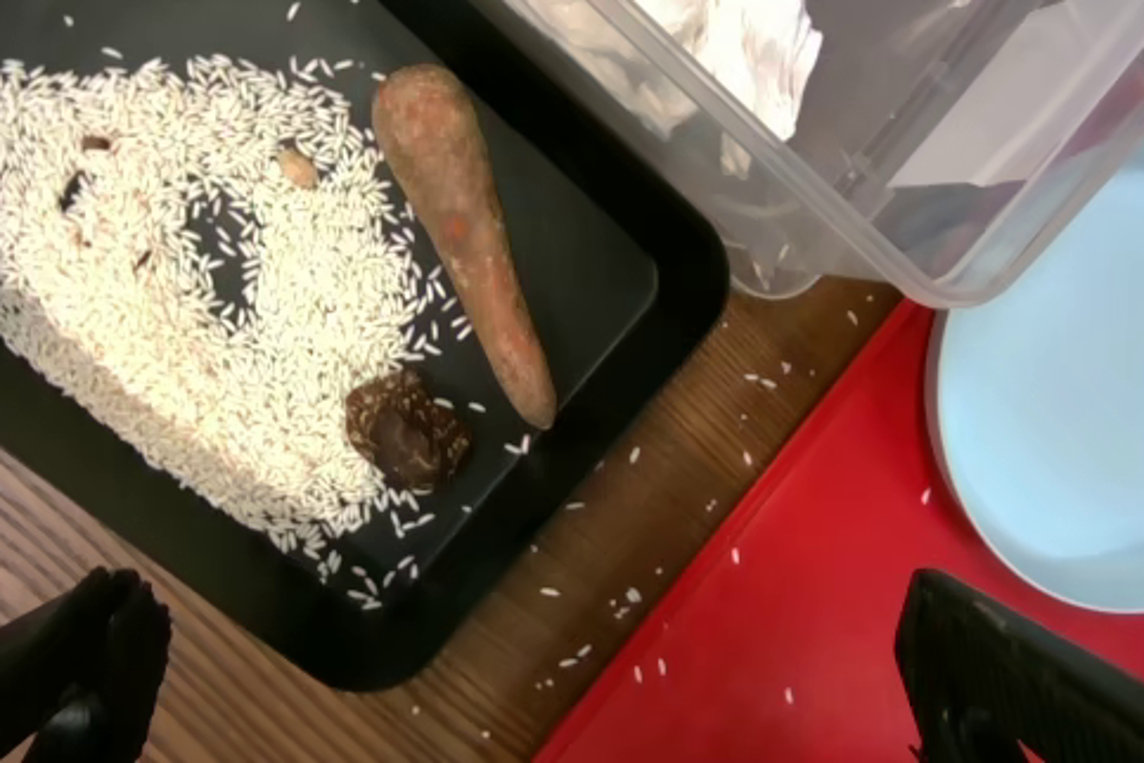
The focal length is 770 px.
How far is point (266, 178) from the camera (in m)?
0.26
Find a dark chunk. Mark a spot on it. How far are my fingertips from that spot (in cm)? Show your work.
Where the fingertips would meet: at (524, 611), depth ≈ 9.5 cm
Dark chunk: at (406, 432), depth ≈ 24.5 cm
Forward = object depth − fingertip depth = 24.5 − 9.5 = 15.0 cm
Right of the fingertips ≈ -3.9 cm
Down from the fingertips ≈ -0.4 cm
Distance = √(forward² + right² + down²) = √(15.0² + (-3.9)² + (-0.4)²) = 15.5 cm
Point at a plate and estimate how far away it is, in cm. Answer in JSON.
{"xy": [1107, 382], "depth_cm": 31.0}
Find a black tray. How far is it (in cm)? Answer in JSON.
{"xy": [617, 249], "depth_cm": 27.7}
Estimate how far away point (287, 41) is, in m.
0.26
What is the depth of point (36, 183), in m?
0.25
